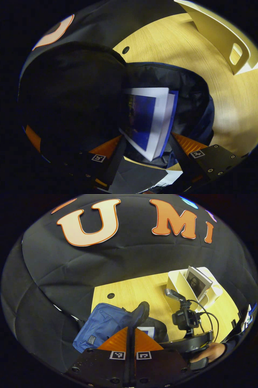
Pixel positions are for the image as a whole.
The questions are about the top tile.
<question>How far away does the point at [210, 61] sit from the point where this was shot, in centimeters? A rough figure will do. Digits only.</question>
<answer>13</answer>
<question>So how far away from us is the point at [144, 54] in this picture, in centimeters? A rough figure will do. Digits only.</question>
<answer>31</answer>
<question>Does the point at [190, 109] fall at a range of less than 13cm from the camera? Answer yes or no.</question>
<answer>No.</answer>
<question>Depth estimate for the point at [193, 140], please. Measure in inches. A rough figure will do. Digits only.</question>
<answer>3</answer>
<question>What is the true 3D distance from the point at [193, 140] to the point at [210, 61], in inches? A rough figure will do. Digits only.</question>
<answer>9</answer>
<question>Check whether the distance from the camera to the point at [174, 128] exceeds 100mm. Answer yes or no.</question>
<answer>Yes.</answer>
